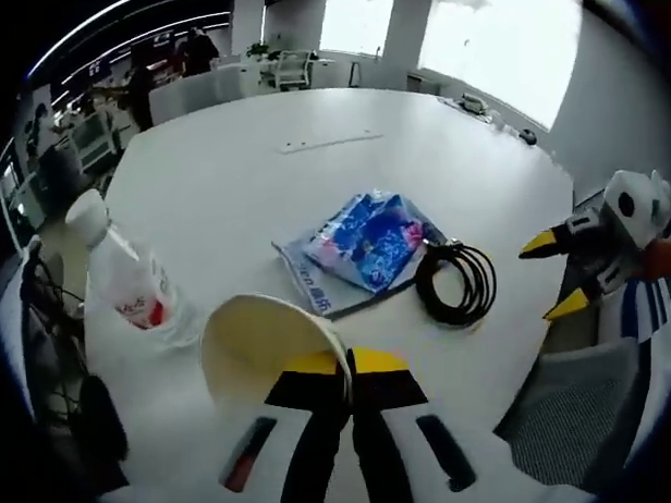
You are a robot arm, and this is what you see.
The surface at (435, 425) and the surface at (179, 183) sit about 495 mm from each other.
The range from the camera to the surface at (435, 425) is 50 mm.
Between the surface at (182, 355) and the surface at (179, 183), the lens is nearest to the surface at (182, 355).
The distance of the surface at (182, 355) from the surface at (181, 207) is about 247 mm.
